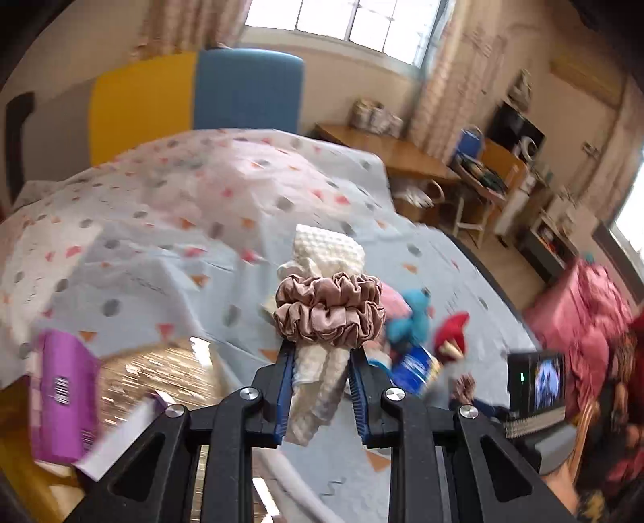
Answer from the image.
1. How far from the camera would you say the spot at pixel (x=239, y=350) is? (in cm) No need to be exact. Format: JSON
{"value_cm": 28}
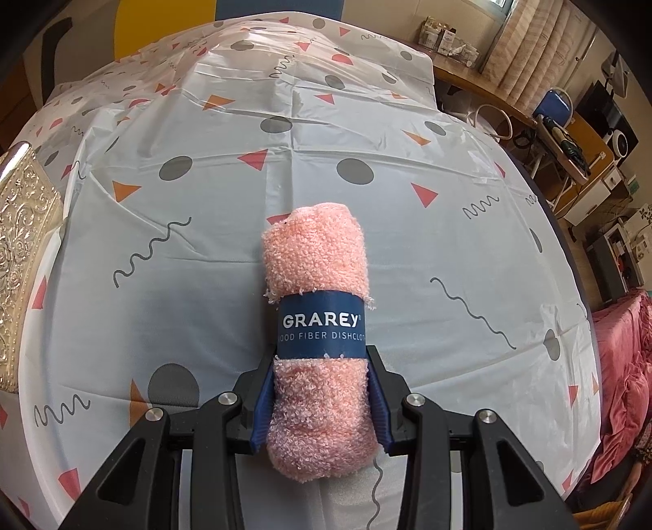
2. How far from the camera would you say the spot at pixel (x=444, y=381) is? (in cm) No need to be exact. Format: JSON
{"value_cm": 13}
